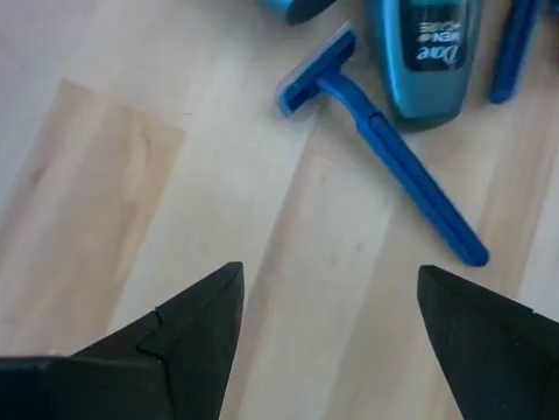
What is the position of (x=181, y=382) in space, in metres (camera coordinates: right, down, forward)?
(-0.017, 0.030, 0.065)

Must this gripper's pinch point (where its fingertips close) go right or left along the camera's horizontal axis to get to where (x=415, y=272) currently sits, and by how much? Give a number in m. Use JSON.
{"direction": "right", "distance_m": 0.044}

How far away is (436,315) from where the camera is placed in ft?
0.305

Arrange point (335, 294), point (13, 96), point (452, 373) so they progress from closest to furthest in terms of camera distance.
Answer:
1. point (452, 373)
2. point (13, 96)
3. point (335, 294)

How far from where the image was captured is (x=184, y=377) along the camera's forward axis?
0.066m

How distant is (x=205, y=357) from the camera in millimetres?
76

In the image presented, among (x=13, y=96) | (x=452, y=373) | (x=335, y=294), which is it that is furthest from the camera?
(x=335, y=294)

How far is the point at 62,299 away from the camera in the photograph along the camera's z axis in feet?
0.425

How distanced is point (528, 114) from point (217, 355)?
180mm

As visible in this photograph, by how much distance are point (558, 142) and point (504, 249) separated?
0.062 meters

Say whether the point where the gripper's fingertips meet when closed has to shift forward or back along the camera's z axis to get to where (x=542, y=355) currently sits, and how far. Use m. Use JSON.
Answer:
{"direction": "back", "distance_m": 0.051}

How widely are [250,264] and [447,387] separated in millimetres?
108

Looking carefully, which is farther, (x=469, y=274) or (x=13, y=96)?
(x=469, y=274)

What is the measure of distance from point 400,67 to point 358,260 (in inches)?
3.01

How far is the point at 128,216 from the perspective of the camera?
0.441ft

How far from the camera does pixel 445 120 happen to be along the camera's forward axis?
5.83 inches

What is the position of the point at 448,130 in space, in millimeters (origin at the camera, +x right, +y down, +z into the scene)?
(76, -36, 165)

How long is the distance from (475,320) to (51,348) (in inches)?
5.14

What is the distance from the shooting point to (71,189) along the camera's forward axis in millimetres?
130

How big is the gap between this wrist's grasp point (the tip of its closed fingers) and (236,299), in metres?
0.029

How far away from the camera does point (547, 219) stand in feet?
0.587

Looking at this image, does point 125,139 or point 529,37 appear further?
point 529,37

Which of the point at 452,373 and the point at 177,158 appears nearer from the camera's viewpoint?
the point at 452,373

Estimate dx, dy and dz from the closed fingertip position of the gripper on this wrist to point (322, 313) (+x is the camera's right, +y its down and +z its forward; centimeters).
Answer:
(0.2, 2.2, 4.2)

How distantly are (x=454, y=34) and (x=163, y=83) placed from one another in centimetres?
10.6

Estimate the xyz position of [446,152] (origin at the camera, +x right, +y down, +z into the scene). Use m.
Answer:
(0.075, -0.026, 0.165)

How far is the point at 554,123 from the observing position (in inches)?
7.06
